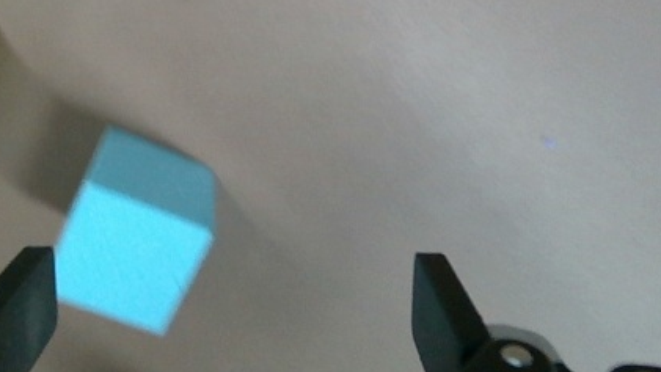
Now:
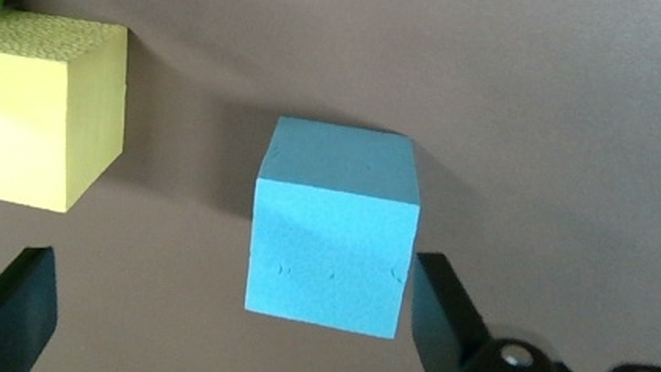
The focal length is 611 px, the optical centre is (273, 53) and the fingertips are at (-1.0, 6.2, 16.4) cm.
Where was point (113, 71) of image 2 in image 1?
out of view
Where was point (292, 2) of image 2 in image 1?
[147, 32]
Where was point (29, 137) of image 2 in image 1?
out of view
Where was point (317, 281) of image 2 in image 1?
[118, 280]
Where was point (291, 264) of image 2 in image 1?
[100, 261]
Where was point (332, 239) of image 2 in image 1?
[137, 245]
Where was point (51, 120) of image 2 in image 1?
out of view
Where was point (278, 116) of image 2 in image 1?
[105, 125]
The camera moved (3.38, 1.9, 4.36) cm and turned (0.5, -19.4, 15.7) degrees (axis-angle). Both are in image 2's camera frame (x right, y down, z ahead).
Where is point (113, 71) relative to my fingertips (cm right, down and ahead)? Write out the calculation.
Match in image 1: out of view, so can't triangulate
Depth by eye ≈ 26.9 cm
Right of the camera = (x - centre x) · depth / focal length = (113 - 273) · 26.9 / 611 = -7.0 cm
Down from the camera = (y - centre y) · depth / focal length = (71 - 53) · 26.9 / 611 = 0.8 cm
From the fingertips = (right, down, depth) - fingertips = (-7.0, 0.8, 26.9) - (-1.0, 6.2, 16.4) = (-6.0, -5.4, 10.5) cm
Between the fingers? no
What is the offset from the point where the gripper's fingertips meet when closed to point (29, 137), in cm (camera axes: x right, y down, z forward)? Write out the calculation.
Match in image 1: out of view, so can't triangulate
Depth by eye ≈ 23.4 cm
Right of the camera = (x - centre x) · depth / focal length = (29 - 273) · 23.4 / 611 = -9.3 cm
Down from the camera = (y - centre y) · depth / focal length = (137 - 53) · 23.4 / 611 = 3.2 cm
From the fingertips = (right, down, depth) - fingertips = (-9.3, 3.2, 23.4) - (-1.0, 6.2, 16.4) = (-8.3, -3.0, 7.0) cm
Between the fingers? no
